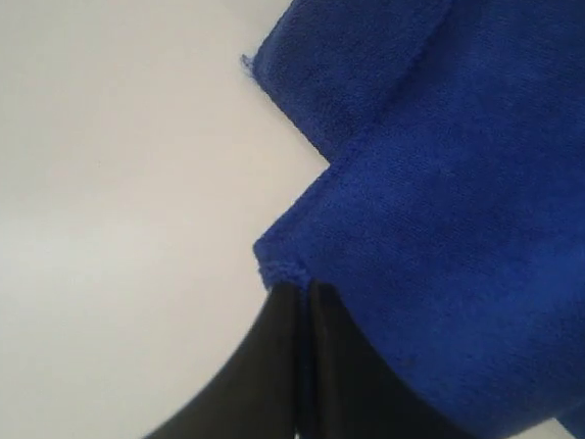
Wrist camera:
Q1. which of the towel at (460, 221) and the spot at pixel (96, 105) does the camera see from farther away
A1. Comparing how far the towel at (460, 221) and the spot at pixel (96, 105) are from the camera, the farther is the spot at pixel (96, 105).

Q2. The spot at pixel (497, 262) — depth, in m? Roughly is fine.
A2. The distance from the camera to the spot at pixel (497, 262) is 0.17 m.

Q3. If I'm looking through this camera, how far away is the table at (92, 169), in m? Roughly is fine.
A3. The table at (92, 169) appears at a camera distance of 0.27 m.

